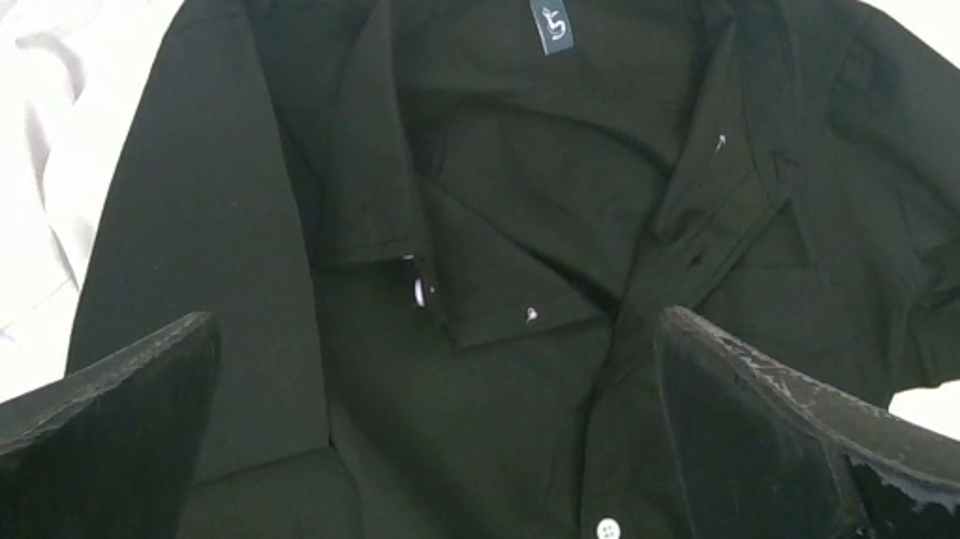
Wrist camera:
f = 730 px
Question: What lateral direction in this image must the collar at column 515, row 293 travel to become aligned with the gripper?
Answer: left

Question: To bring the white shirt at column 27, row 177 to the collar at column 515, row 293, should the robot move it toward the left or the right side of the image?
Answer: right

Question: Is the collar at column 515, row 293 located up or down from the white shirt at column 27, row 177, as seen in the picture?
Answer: down

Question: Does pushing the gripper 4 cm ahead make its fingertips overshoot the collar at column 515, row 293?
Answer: no

